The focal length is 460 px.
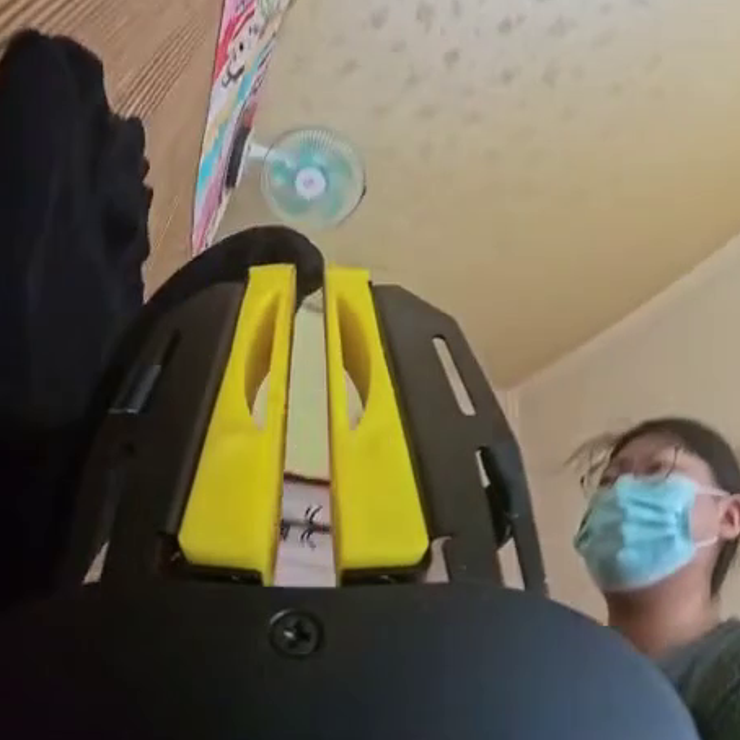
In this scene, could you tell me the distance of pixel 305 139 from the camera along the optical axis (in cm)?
161.8

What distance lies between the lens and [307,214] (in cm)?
179.3

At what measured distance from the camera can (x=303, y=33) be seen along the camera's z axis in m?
1.427

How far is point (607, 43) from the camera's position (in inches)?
53.76

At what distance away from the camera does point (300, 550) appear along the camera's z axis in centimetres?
293.3

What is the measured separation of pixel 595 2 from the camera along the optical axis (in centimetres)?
121.8

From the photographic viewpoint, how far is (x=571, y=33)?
135.1 centimetres
